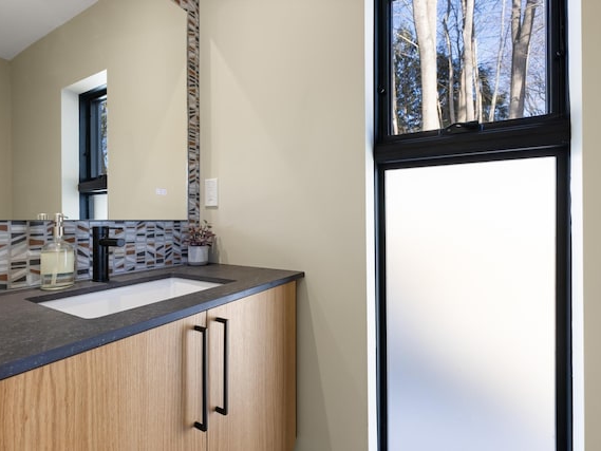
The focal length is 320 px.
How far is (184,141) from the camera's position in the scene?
1.51m

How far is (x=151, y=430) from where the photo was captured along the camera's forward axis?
699 millimetres

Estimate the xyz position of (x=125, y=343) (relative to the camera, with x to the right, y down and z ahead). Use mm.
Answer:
(-357, 241, 644)

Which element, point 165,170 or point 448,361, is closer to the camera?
point 448,361

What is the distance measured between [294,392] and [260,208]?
770 mm

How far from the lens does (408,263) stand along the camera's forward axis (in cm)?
124

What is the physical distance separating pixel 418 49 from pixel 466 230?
0.73m

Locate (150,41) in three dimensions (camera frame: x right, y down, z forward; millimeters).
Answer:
(-672, -824, 1418)

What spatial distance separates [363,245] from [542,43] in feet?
2.90

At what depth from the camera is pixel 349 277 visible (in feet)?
3.91

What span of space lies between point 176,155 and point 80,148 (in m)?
0.43

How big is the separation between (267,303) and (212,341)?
267 millimetres

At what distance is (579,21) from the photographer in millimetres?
896

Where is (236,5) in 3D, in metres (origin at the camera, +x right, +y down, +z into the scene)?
(-0.30, -1.01, 1.46)

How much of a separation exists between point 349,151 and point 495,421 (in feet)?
3.55

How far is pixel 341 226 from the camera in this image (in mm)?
1204

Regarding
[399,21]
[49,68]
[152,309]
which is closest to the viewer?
[152,309]

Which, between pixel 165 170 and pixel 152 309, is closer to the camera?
pixel 152 309

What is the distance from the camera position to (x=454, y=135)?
1118 millimetres

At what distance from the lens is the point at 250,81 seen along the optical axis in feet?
4.60

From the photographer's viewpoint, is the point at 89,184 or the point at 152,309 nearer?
the point at 152,309

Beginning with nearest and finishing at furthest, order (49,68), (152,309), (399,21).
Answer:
(152,309) → (49,68) → (399,21)

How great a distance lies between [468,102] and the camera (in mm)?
1139
